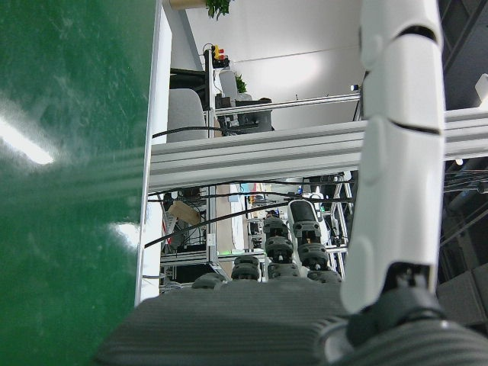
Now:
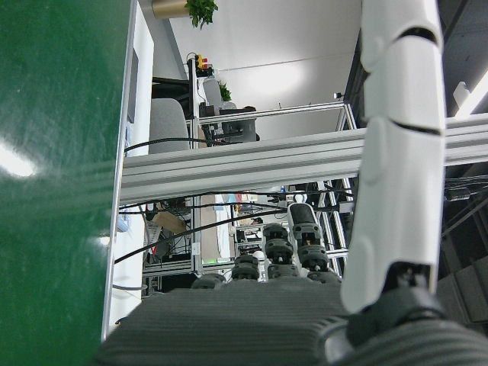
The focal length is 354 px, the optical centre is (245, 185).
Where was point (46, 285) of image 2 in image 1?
[82, 269]
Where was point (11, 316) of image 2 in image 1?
[50, 298]
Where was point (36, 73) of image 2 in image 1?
[71, 57]
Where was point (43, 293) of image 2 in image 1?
[80, 278]
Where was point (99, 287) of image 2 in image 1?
[129, 273]
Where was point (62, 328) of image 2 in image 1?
[96, 312]
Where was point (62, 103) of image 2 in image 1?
[95, 88]
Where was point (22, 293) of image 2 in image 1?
[60, 277]
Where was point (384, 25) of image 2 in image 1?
on the gripper
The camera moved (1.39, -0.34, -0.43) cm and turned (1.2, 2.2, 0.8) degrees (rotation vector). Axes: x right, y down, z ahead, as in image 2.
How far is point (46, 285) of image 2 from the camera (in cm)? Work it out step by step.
In image 1: (82, 269)
Lens distortion: small
With the camera's turn undone = (82, 269) rotated by (-1.2, -2.2, -0.8) degrees = (66, 281)
Parallax in x = 66 - 46 = 20 px
Pixels from centre = 66 - 245 = -179 px
Depth = (focal length × move right - pixels from centre × move ahead) / parallax = (354 × 1.39 - (-179) × (-0.43)) / 20 = (492.06 - 76.97) / 20 = 415.09 / 20 = 20.8 cm
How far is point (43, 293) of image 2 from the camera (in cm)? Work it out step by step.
In image 1: (80, 278)
Lens distortion: small
With the camera's turn undone = (80, 278) rotated by (-1.2, -2.2, -0.8) degrees = (64, 290)
Parallax in x = 64 - 43 = 21 px
Pixels from centre = 64 - 245 = -181 px
Depth = (focal length × move right - pixels from centre × move ahead) / parallax = (354 × 1.39 - (-181) × (-0.43)) / 21 = (492.06 - 77.83) / 21 = 414.23 / 21 = 19.7 cm
